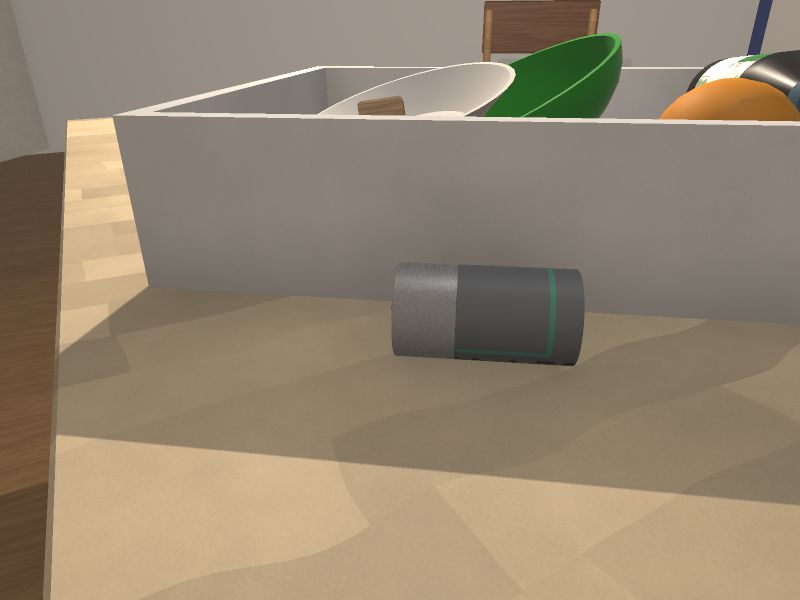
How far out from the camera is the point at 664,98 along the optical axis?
1.502ft

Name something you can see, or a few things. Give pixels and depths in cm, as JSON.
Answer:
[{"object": "battery", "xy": [488, 313], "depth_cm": 18.2}]

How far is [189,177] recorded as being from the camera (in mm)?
234

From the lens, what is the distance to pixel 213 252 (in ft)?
0.81

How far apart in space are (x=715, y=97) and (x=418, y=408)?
23.9 cm

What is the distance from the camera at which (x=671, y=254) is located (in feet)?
0.72

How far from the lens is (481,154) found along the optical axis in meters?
0.21

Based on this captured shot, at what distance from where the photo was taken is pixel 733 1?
3105 mm

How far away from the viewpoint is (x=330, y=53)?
138.25 inches

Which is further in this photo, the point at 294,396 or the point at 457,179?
the point at 457,179

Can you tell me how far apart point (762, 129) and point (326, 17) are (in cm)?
366.4

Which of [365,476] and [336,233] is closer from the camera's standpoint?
[365,476]

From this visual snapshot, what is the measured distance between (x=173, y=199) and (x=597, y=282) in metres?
0.18

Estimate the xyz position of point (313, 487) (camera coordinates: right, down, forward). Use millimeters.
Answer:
(-22, 48, 147)

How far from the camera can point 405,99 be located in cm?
39.7

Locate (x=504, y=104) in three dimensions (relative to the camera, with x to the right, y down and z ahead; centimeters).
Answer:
(7.7, -14.5, 42.4)

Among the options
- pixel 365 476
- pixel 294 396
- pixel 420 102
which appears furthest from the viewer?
pixel 420 102

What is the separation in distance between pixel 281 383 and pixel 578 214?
0.13 metres
